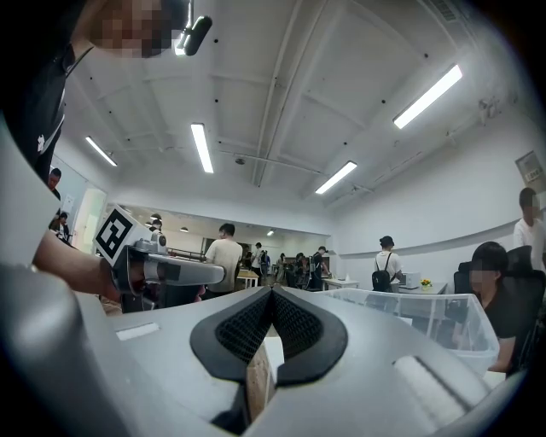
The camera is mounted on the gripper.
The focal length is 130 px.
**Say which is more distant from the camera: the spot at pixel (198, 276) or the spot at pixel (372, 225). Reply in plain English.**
It would be the spot at pixel (372, 225).

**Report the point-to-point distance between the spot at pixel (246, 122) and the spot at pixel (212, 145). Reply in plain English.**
About 1.09m, straight-line.

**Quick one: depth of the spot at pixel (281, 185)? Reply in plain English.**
3.90m, roughly.

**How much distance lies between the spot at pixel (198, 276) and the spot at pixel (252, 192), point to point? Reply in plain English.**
Around 3.71m.

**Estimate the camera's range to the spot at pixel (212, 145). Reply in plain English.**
The spot at pixel (212, 145) sits about 2.63m away.

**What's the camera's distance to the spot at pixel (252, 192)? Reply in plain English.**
Maybe 3.70m.

